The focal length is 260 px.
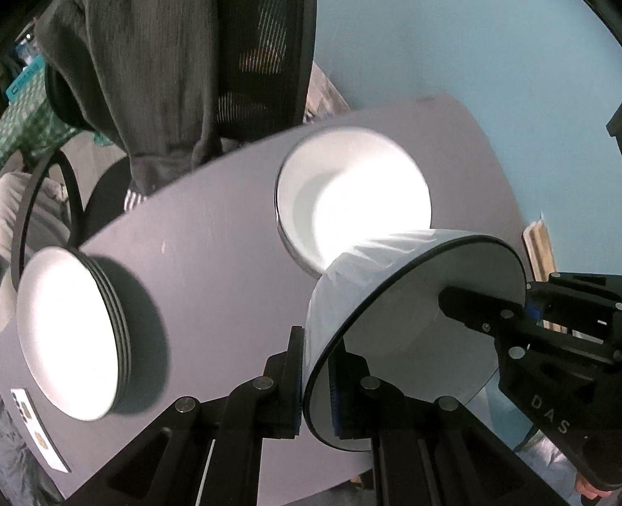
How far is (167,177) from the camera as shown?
0.385 metres

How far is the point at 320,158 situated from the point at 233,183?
0.277 feet

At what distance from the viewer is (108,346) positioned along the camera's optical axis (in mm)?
159

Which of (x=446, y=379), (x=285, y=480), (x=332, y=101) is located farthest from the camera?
(x=332, y=101)

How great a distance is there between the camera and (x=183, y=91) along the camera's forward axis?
0.253 m

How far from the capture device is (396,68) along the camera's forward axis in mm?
339

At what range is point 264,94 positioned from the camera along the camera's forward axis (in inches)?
10.25

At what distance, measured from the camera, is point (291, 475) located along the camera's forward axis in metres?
0.192

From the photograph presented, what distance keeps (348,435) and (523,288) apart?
11.0 cm

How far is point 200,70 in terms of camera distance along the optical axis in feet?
0.745

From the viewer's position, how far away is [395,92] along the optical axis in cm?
37.8

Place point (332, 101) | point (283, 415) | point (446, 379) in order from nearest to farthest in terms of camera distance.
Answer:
point (283, 415), point (446, 379), point (332, 101)

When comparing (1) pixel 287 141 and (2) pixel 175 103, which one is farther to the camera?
(2) pixel 175 103

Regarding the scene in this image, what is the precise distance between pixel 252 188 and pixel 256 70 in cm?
15.0

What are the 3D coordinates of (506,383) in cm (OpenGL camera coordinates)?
(6.6, -4.3, -5.9)

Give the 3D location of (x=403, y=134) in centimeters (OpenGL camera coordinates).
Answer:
(10.3, 13.5, -25.5)

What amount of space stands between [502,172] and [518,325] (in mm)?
306

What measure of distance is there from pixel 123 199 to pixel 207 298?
1.140 feet

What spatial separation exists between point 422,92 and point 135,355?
517 mm

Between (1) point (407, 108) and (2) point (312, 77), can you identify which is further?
(2) point (312, 77)

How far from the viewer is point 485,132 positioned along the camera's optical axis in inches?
10.48

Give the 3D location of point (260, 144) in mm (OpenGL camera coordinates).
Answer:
(-49, 104, -228)

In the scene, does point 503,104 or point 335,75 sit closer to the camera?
point 503,104
